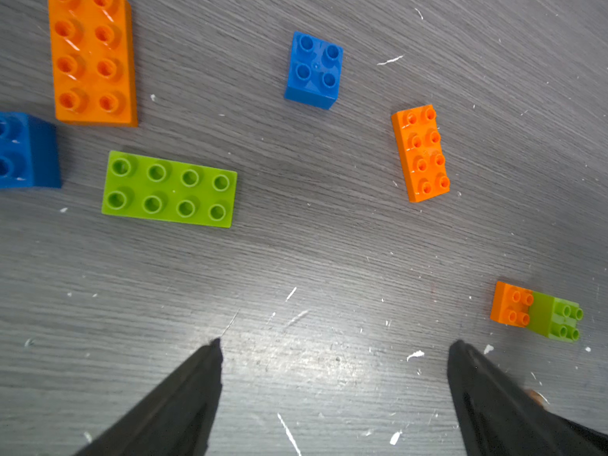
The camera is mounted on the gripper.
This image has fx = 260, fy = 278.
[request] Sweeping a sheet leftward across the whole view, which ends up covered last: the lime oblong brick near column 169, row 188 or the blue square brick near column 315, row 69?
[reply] The lime oblong brick
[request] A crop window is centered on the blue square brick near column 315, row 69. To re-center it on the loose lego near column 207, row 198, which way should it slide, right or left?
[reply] Left
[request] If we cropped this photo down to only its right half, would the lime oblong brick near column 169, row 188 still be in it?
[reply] No
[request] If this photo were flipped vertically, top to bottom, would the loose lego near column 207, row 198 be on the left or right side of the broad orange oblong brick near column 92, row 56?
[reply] Right
